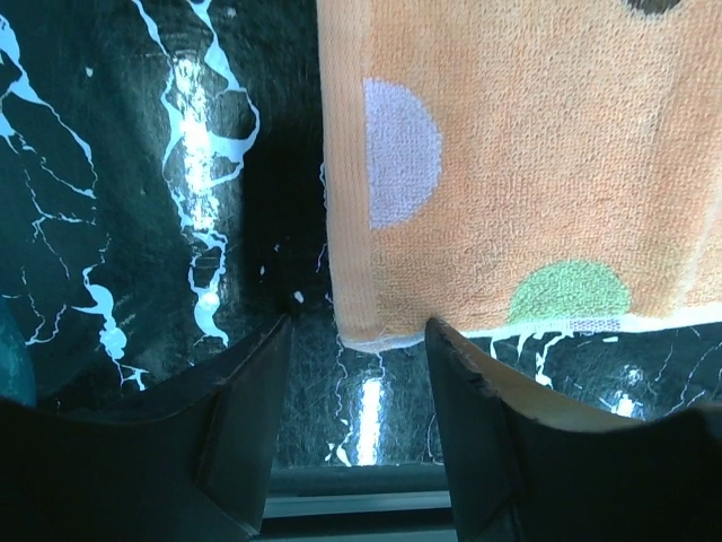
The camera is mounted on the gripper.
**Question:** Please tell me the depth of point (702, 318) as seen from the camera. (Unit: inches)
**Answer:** 6.4 in

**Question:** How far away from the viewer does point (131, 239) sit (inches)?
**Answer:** 5.3 in

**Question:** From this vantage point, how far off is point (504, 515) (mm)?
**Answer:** 70 mm

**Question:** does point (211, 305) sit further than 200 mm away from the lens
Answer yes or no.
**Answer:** No

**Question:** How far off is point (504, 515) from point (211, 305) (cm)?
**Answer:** 10.9 cm

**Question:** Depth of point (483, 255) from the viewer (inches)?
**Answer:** 5.8 in

